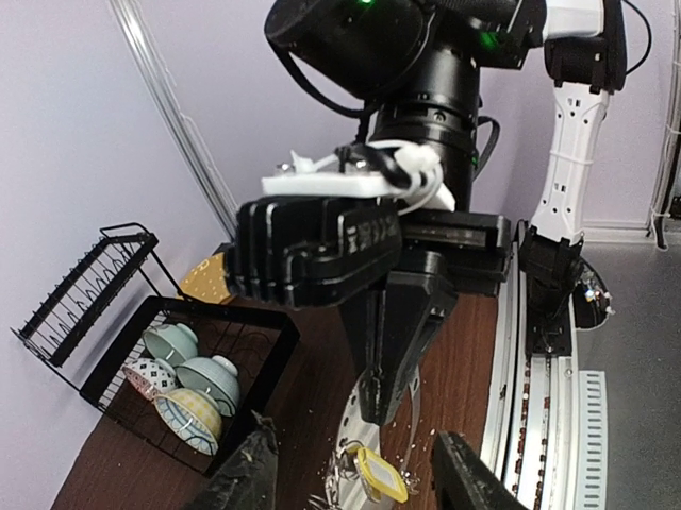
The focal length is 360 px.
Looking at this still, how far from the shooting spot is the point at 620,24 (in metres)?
0.242

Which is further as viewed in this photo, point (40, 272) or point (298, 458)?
point (40, 272)

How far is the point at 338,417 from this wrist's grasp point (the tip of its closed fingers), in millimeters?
413

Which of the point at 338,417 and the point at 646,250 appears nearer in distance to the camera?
the point at 338,417

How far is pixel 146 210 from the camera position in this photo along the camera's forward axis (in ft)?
2.325

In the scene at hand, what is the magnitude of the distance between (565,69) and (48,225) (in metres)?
0.831

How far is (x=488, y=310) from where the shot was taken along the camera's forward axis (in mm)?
538

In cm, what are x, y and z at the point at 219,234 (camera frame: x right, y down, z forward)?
(-35.7, -8.4, 92.9)

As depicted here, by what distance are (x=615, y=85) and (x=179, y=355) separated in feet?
2.344

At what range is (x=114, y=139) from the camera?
0.615m

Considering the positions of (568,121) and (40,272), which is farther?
(40,272)

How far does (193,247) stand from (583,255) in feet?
2.851

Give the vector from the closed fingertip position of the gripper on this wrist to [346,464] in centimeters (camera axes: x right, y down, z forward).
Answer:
(-0.3, 3.8, 5.1)

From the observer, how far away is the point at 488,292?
17.2cm

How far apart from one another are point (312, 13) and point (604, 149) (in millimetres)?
598

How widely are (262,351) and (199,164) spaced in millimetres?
521

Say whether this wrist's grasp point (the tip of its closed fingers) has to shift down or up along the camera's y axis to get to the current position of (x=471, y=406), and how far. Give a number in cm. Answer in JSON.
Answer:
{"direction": "down", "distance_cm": 13.4}

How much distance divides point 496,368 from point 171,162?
80.9 centimetres

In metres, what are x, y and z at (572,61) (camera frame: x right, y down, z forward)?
(0.245, -0.225, 0.298)

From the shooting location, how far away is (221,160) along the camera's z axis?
81.5cm

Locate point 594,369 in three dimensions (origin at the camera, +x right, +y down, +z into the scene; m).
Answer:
(0.335, 0.143, 0.401)

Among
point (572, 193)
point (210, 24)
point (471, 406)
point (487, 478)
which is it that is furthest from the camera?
point (210, 24)

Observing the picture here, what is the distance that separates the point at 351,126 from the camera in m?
0.646

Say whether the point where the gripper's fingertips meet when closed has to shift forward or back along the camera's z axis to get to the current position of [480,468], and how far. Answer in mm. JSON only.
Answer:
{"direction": "back", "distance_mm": 24}

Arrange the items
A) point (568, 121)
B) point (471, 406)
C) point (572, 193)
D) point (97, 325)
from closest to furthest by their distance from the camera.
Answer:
point (568, 121) → point (572, 193) → point (471, 406) → point (97, 325)

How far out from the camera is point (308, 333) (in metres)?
0.609

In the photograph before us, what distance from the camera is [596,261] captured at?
0.531 m
